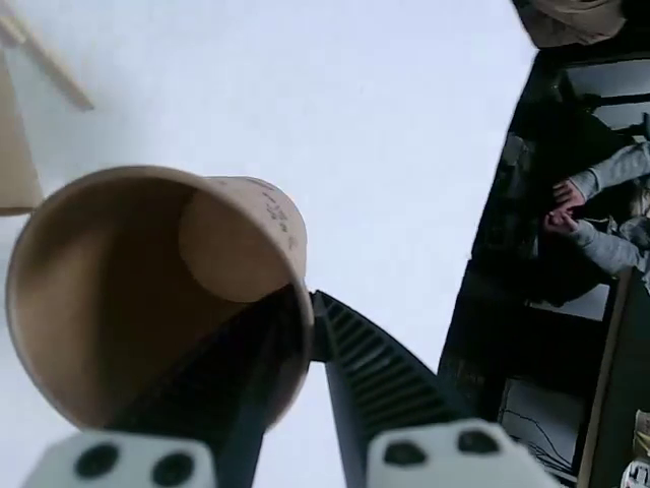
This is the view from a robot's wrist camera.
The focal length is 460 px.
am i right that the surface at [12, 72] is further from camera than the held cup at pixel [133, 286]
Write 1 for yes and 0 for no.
1
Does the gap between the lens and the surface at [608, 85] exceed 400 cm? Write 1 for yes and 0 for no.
0
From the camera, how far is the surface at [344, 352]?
about 10.7 cm
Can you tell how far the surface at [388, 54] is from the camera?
about 37.4 cm
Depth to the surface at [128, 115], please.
about 23.5 cm
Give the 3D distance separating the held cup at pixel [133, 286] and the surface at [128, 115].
about 11.5 cm
